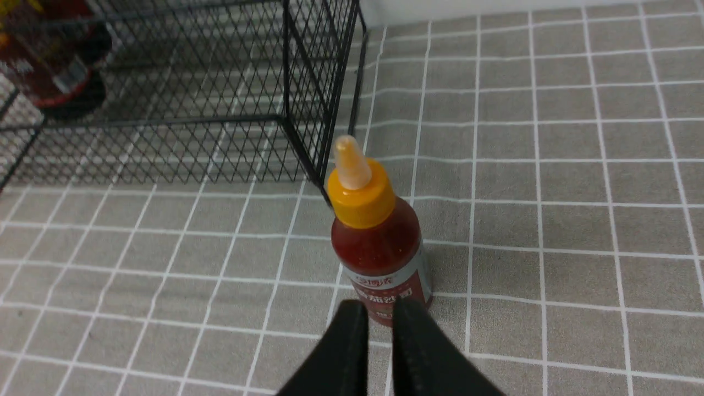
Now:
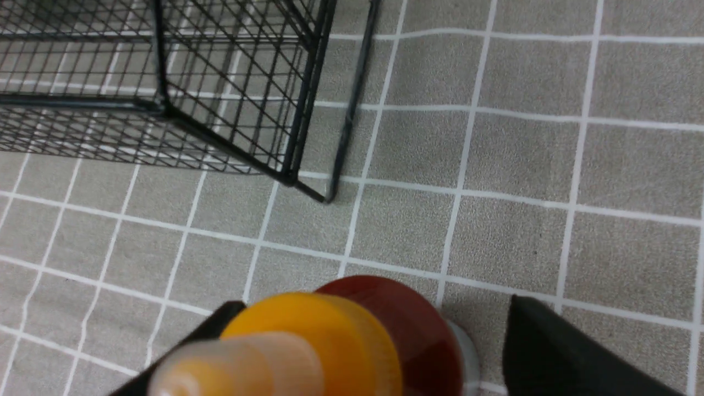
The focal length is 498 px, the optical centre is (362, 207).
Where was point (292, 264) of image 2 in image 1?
[312, 246]
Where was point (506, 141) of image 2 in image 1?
[435, 172]
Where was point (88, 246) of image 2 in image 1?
[158, 253]
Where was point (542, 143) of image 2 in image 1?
[454, 172]
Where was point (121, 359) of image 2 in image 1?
[187, 319]
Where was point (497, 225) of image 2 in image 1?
[434, 213]
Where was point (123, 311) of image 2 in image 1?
[188, 289]
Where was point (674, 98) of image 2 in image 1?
[517, 148]
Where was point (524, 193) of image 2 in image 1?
[447, 196]
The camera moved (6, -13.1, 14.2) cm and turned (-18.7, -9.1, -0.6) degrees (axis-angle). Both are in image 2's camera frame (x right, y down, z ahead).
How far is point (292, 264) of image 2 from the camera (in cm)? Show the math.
In image 1: (312, 246)
Lens distortion: small
Without the rotation = (312, 246) rotated by (18.7, 9.1, 0.6) degrees = (392, 80)
Parallax in y = 80 - 264 = -184 px
Pixels from centre = 80 - 207 = -127 px
Depth = (focal length * move down - pixels from centre * move ahead) / parallax = (498 * (-13.1) - (-127) * 14.2) / (-184) = (-6523.8 - (-1803.4)) / (-184) = -4720.4 / (-184) = 25.7 cm
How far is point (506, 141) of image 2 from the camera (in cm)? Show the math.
In image 1: (435, 172)
Lens distortion: small
Without the rotation = (435, 172) rotated by (18.7, 9.1, 0.6) degrees = (530, -6)
Parallax in y = -6 - 141 = -147 px
Pixels from centre = -6 - 207 = -213 px
Depth = (focal length * move down - pixels from centre * move ahead) / parallax = (498 * (-13.1) - (-213) * 14.2) / (-147) = (-6523.8 - (-3024.6)) / (-147) = -3499.2 / (-147) = 23.8 cm
